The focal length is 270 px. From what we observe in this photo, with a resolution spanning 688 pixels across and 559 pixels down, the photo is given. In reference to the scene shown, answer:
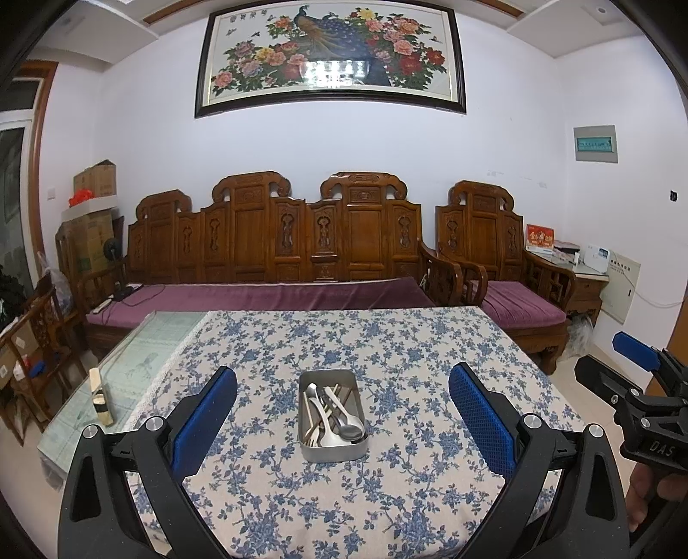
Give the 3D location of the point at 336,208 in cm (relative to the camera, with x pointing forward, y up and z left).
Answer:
(153.0, 50.1, 4.2)

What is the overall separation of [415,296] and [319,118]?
47.74 inches

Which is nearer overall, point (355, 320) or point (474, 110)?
point (355, 320)

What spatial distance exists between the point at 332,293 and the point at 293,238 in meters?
0.448

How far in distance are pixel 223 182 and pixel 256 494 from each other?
1660mm

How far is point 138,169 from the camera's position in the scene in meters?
1.387

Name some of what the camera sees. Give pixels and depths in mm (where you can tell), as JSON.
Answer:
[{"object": "rectangular grey metal tin", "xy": [333, 452], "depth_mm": 388}, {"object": "bare glass tabletop", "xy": [142, 357]}]

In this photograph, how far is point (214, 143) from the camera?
54.57 inches

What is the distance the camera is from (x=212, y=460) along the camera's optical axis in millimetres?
376

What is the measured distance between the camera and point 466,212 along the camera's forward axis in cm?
153.3

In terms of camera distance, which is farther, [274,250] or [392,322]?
[274,250]

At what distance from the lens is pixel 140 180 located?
1.420 m

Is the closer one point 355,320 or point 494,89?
point 355,320

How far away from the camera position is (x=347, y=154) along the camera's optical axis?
145.6cm

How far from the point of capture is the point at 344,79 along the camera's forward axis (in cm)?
125.8

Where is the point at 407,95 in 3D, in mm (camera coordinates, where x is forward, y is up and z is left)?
(1296, 1248, -404)

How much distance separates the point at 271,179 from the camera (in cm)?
147.3

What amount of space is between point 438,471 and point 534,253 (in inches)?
67.45
